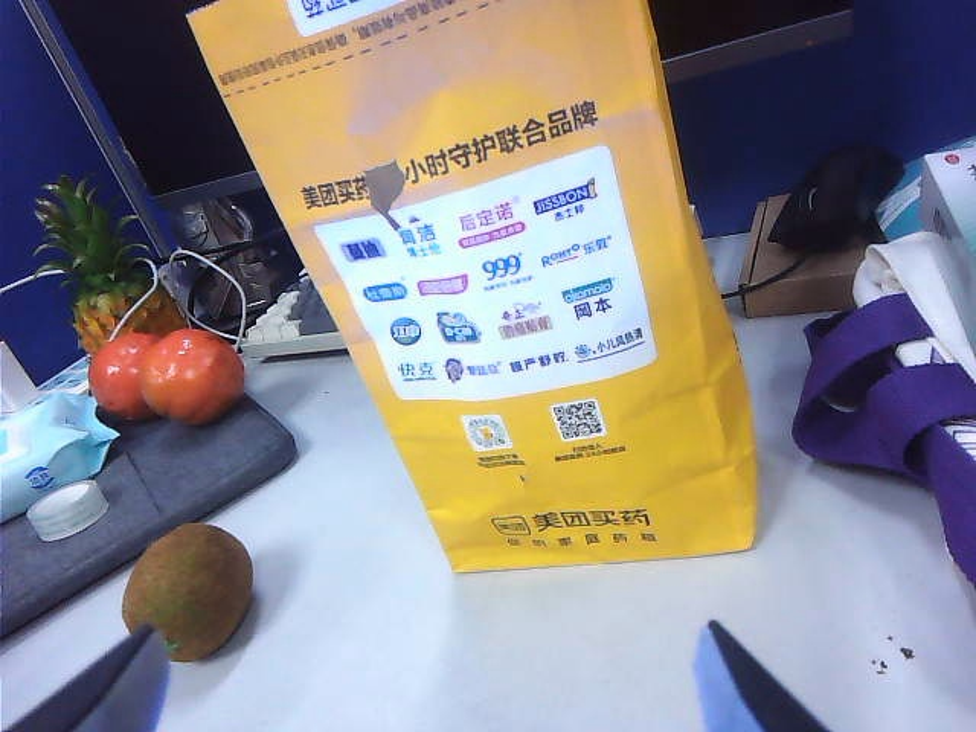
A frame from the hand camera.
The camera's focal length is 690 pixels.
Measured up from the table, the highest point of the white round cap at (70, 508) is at 1.7 inches.
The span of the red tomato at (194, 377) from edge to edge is 2.9 inches.
